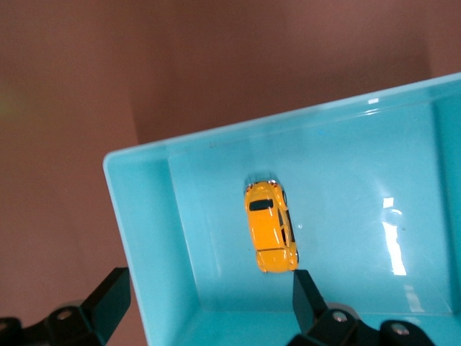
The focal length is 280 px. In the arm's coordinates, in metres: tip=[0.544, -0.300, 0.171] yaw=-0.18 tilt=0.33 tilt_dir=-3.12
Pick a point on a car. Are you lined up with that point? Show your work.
Car: pixel (271, 226)
Where the gripper would land: (262, 206)
Gap right in the image ~ 0.010 m
Gap up in the image ~ -0.022 m
Image right, in the arm's axes = (cos(yaw), sin(yaw)) = (cos(-0.18), sin(-0.18)) = (0.984, -0.179)
Image up, in the arm's axes = (-sin(yaw), cos(yaw)) = (0.179, 0.984)
Move = gap right * image right + gap up * image up = 0.010 * (0.984, -0.179) + (-0.022) * (0.179, 0.984) = (0.006, -0.023) m
New position = tip + move = (0.544, -0.300) + (0.006, -0.023) = (0.550, -0.323) m
Distance to move = sqrt(0.006**2 + (-0.023)**2) = 0.024 m
Lined up (within 0.02 m)? 0.024 >= 0.02, so no
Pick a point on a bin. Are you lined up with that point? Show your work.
Bin: pixel (137, 231)
Where the gripper would land: (262, 206)
Gap right in the image ~ -0.123 m
Gap up in the image ~ -0.022 m
Image right, in the arm's axes = (cos(yaw), sin(yaw)) = (cos(-0.18), sin(-0.18)) = (0.984, -0.179)
Image up, in the arm's axes = (-sin(yaw), cos(yaw)) = (0.179, 0.984)
Move = gap right * image right + gap up * image up = -0.123 * (0.984, -0.179) + (-0.022) * (0.179, 0.984) = (-0.125, 0.000) m
New position = tip + move = (0.544, -0.300) + (-0.125, 0.000) = (0.419, -0.300) m
Distance to move = sqrt((-0.125)**2 + 0.000**2) = 0.125 m
Lined up (within 0.02 m)? 0.125 >= 0.02, so no
